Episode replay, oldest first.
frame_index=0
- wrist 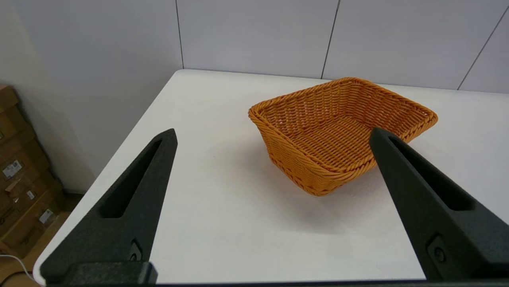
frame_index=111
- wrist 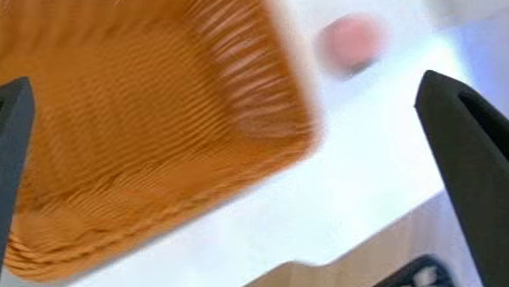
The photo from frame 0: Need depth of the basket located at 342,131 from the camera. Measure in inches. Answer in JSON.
{"answer_in": 20.8}
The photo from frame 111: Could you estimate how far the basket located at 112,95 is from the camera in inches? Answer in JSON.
{"answer_in": 18.6}
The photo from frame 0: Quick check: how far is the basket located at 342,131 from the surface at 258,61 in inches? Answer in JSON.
{"answer_in": 12.2}
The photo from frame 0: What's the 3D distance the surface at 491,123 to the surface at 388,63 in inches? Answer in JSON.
{"answer_in": 11.1}
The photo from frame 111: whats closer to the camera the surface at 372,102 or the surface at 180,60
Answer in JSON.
{"answer": "surface at 180,60"}
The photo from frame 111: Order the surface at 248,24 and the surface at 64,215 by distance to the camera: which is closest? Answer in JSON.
{"answer": "surface at 64,215"}
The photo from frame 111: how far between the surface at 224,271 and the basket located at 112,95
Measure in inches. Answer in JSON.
{"answer_in": 7.4}
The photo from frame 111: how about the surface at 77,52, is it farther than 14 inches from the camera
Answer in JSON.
{"answer": true}
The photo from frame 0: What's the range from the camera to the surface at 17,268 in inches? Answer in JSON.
{"answer_in": 37.9}
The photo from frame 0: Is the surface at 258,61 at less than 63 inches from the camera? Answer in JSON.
{"answer": true}
